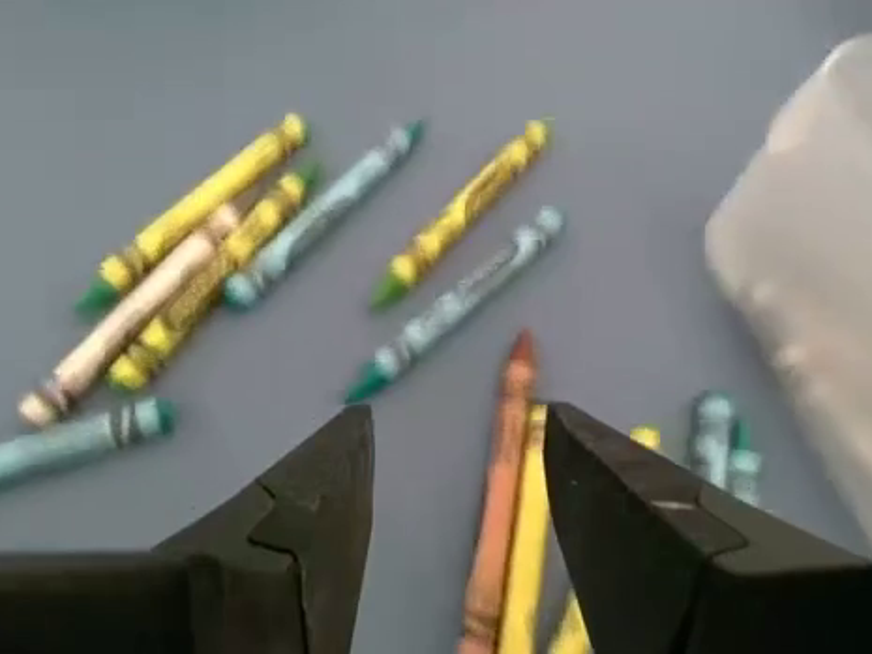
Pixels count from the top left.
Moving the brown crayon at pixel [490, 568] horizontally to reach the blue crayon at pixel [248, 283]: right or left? Left.
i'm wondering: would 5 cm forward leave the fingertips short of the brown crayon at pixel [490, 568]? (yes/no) No.
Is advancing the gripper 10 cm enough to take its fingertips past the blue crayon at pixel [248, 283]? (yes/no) Yes.
